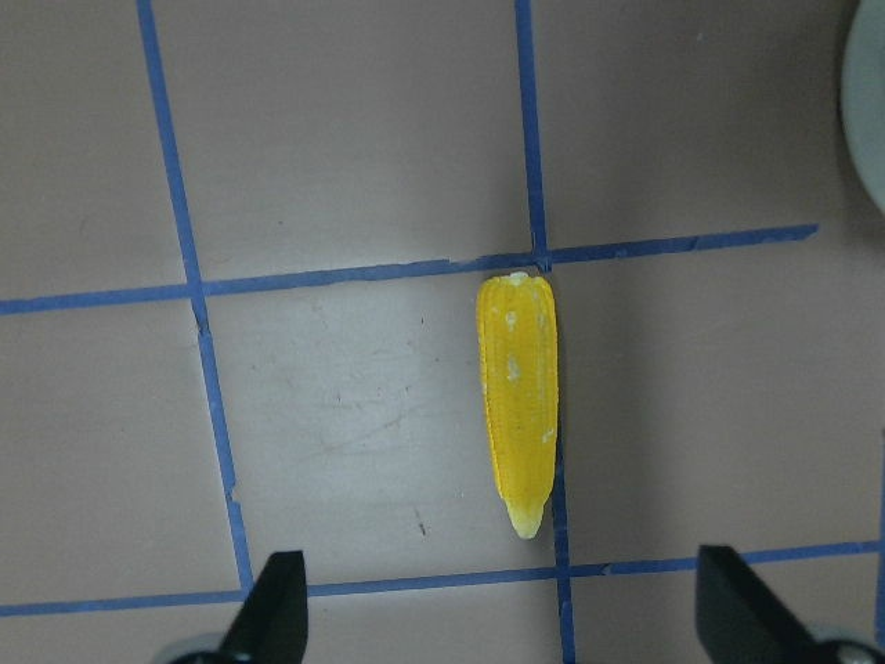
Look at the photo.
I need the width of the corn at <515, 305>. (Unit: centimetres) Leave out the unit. 4.5
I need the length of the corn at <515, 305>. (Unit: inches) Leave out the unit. 7.1
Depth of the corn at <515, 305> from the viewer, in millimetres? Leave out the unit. 389
